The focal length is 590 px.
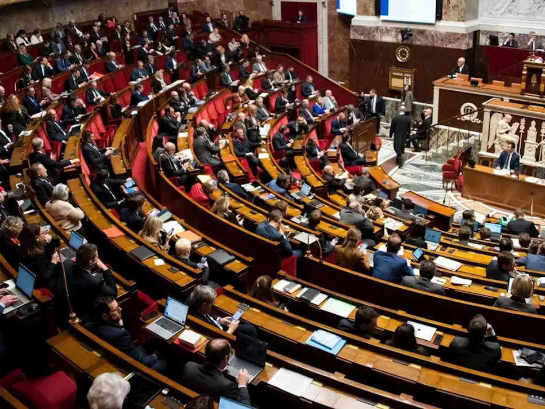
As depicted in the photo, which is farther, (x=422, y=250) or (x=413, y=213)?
(x=413, y=213)

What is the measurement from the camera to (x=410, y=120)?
12523 millimetres

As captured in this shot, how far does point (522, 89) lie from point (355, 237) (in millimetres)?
7906

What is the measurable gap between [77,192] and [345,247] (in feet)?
10.9

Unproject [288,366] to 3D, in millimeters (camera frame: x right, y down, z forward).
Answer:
(114, 1128, 4116)

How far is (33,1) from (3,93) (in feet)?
16.0

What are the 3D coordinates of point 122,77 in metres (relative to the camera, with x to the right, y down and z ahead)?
(-3.16, -2.66, 12.48)

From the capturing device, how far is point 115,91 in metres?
12.3

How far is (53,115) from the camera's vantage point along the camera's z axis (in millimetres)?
9196

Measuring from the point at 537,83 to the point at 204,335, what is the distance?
10061 mm

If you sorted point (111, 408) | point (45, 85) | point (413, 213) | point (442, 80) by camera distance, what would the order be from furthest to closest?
point (442, 80), point (45, 85), point (413, 213), point (111, 408)

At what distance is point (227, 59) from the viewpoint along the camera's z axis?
14642 millimetres

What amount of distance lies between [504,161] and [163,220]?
6.77 m

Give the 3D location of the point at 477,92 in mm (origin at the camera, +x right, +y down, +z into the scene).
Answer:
(4416, -2420, 12721)

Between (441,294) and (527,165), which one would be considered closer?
(441,294)

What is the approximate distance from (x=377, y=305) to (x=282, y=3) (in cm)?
1488

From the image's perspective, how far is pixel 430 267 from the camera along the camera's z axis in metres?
5.47

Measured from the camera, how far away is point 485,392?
12.9 ft

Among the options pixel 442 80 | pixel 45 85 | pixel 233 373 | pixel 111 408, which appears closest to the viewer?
pixel 111 408

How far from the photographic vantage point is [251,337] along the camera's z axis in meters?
4.11

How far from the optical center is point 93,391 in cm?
333

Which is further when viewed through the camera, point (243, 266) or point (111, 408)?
point (243, 266)

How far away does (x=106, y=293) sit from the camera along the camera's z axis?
183 inches
